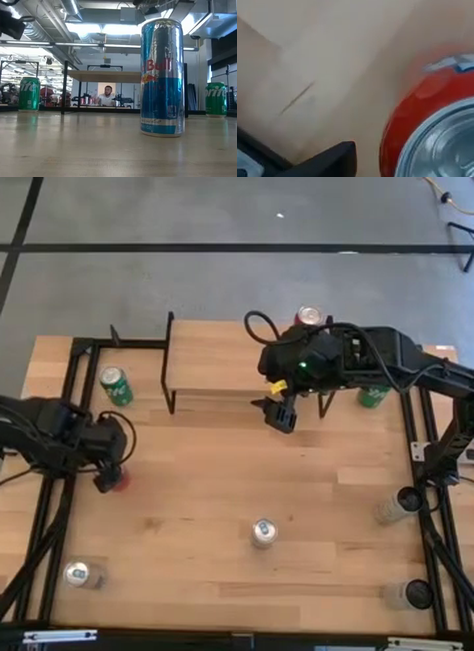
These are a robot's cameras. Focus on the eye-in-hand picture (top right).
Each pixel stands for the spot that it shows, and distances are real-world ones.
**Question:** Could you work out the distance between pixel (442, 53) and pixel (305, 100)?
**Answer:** 0.091 m

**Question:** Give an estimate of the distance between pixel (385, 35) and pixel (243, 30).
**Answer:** 0.083 m

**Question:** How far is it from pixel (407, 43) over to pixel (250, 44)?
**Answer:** 0.093 m

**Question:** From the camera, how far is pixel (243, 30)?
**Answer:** 0.217 m

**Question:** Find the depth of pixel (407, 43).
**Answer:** 0.202 m

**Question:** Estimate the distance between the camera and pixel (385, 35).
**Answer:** 0.203 m

